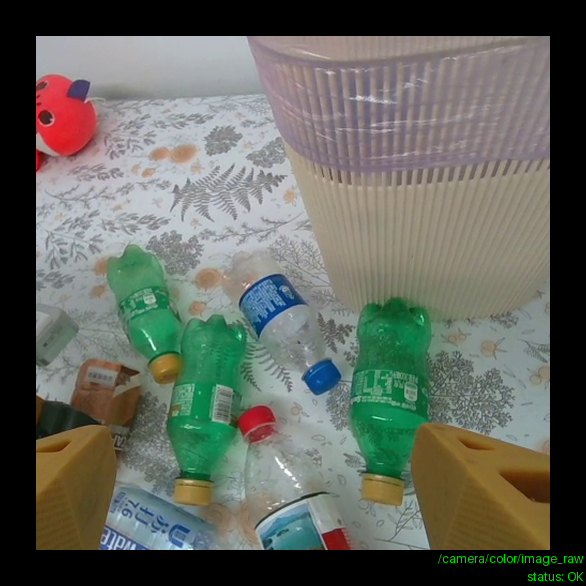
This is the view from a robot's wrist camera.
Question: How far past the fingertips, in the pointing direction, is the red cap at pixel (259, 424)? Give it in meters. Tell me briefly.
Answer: 0.199 meters along the approach axis.

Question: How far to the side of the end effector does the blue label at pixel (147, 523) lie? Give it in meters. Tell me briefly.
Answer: It comes to 0.085 meters to the left.

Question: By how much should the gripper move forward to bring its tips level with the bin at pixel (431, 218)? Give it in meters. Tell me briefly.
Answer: 0.188 meters more.

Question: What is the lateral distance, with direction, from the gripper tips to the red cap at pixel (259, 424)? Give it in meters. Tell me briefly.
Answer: Approximately 0.002 meters to the left.

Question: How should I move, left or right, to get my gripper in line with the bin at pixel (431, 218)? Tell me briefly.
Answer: Should be right.

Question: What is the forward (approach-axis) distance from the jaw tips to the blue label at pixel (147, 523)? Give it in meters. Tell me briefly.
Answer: Estimated 0.135 meters.

